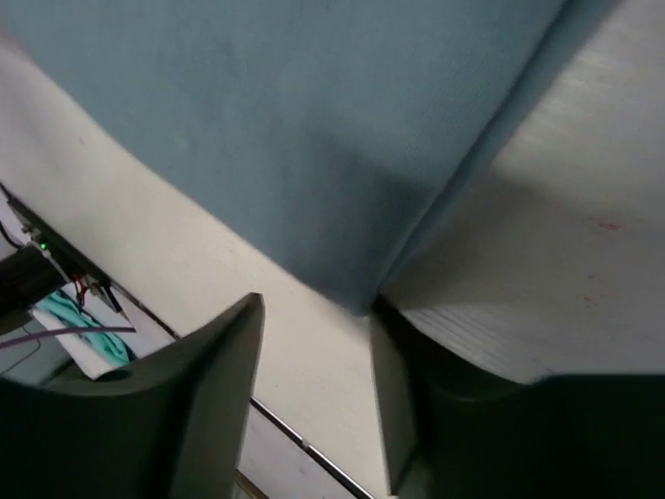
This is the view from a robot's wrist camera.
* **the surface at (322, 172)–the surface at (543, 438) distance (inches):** 3.9
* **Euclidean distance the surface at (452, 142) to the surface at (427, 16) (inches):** 1.0
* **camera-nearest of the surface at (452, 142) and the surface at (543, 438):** surface at (543, 438)
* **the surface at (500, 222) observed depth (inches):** 3.8
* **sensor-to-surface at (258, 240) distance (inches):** 6.8
